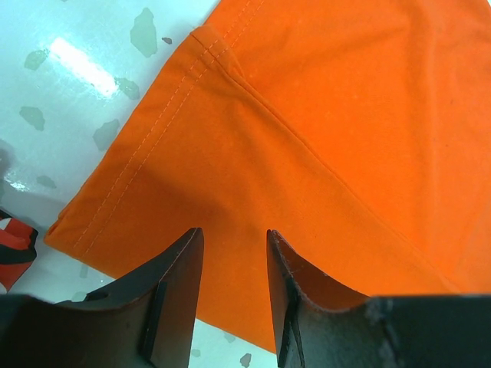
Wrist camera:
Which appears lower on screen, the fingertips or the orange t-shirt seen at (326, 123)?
The fingertips

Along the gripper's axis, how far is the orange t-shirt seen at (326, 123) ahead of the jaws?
82 millimetres

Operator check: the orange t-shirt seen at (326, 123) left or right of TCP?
Right

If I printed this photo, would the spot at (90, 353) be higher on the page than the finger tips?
No

